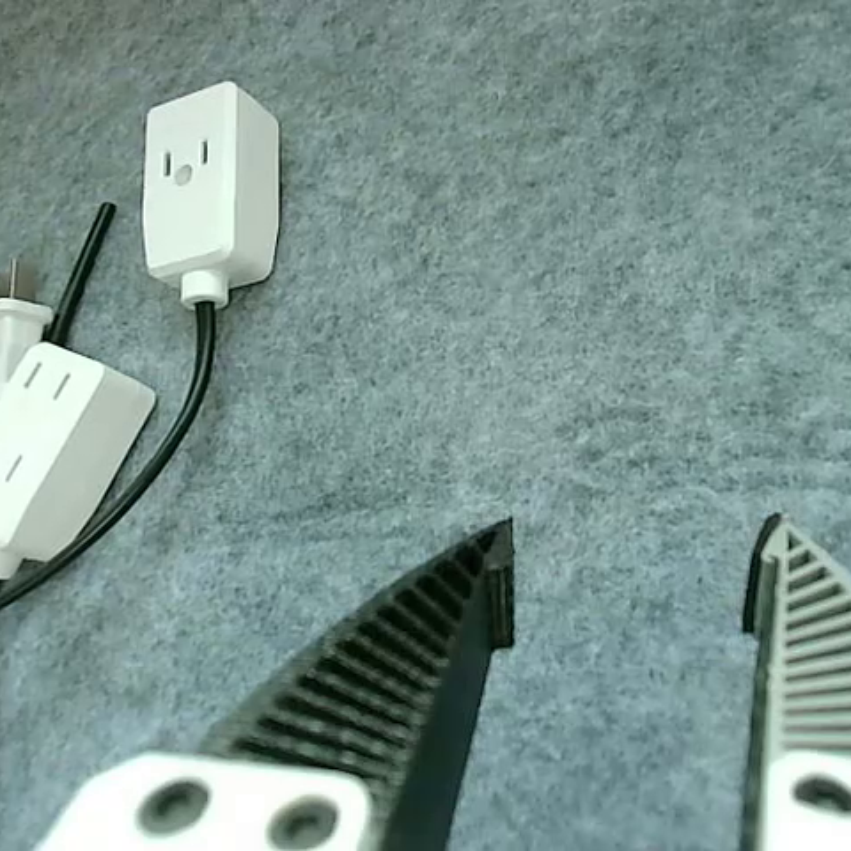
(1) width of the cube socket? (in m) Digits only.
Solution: 0.033
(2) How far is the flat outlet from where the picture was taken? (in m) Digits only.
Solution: 0.187
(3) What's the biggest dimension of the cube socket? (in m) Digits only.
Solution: 0.056
